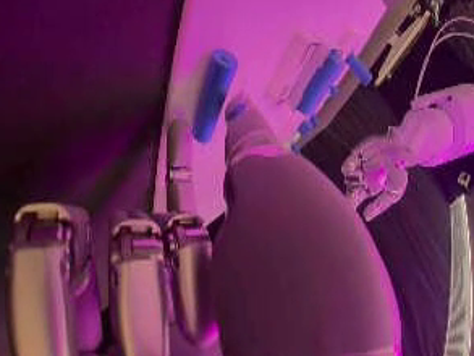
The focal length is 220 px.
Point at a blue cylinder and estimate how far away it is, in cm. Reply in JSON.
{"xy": [220, 70], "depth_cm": 10.8}
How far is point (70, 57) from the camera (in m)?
0.065
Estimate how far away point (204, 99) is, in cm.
12.5
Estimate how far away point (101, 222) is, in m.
0.147
